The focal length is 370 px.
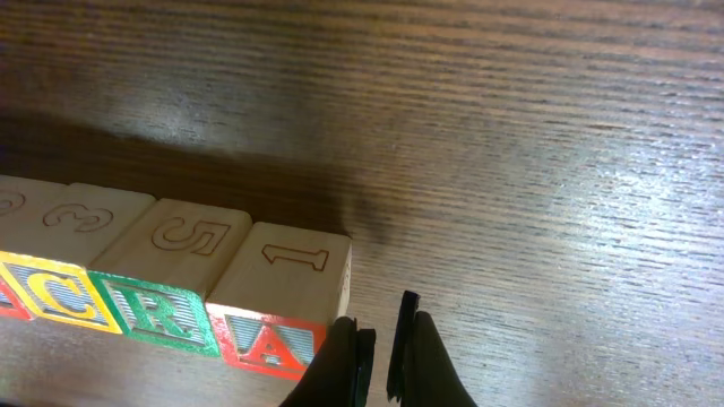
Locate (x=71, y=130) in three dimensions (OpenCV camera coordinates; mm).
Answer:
(-80, -20, 102)

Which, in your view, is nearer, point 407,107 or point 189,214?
point 407,107

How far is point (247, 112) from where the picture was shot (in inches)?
3.49

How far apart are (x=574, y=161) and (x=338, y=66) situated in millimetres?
56

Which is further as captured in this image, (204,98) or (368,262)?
(368,262)

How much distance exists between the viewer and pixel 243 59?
8.1 cm

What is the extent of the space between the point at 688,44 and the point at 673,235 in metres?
0.05

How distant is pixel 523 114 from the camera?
0.08 metres

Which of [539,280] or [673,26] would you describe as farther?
[539,280]

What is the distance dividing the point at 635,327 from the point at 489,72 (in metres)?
0.09

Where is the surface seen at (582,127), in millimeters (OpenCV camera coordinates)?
(47, -16, 76)

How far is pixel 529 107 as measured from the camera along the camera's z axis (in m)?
0.08

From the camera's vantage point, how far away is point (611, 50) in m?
0.07

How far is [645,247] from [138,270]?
12.4 cm

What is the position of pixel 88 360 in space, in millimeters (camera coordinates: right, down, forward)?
(-148, 86, 199)

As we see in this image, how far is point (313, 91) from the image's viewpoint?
8.2 cm

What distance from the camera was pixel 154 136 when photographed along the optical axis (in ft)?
0.32

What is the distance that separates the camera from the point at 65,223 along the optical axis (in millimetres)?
97

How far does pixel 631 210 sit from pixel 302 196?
0.267 feet

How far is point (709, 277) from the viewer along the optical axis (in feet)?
0.30

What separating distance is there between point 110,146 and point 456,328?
0.12 meters
